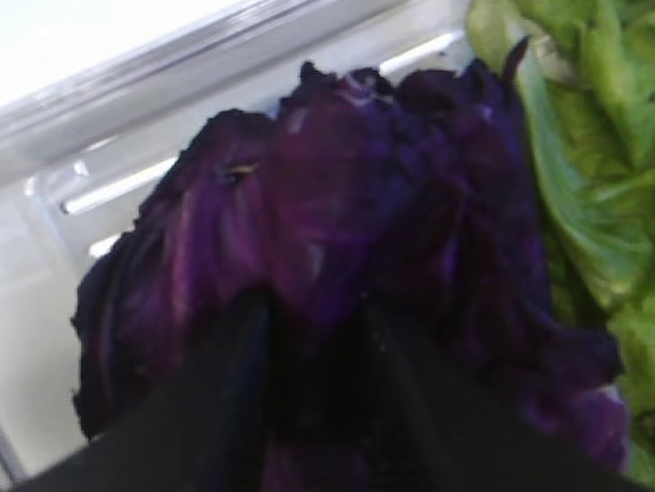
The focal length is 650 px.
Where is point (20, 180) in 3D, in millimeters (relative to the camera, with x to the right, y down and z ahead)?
(-65, -14, 137)

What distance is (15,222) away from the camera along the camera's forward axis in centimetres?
13.9

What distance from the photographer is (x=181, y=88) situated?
138 mm

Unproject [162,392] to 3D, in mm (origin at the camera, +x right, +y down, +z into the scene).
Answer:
(-21, 18, 83)

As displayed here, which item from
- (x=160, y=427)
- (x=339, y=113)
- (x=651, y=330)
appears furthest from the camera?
(x=651, y=330)

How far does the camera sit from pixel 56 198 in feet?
0.460

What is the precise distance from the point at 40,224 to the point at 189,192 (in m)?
0.050

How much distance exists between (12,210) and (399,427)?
0.322 ft

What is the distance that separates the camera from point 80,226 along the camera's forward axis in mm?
143

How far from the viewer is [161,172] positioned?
143 millimetres

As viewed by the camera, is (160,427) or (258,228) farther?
(258,228)

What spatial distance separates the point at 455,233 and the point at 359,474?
0.042 metres

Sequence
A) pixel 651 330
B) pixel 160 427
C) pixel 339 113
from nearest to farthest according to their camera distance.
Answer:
1. pixel 160 427
2. pixel 339 113
3. pixel 651 330

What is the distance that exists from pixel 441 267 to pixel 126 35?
0.085m

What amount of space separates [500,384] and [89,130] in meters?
0.096

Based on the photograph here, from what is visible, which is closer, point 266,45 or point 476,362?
point 476,362

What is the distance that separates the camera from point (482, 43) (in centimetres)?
13.2

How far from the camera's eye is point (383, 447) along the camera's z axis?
99 mm

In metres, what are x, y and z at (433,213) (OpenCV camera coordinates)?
(0.017, -0.005, 0.107)

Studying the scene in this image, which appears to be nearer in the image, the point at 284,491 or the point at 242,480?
the point at 242,480

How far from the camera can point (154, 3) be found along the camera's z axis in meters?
0.137

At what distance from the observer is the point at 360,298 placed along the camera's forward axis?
106mm

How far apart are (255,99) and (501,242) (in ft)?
0.210
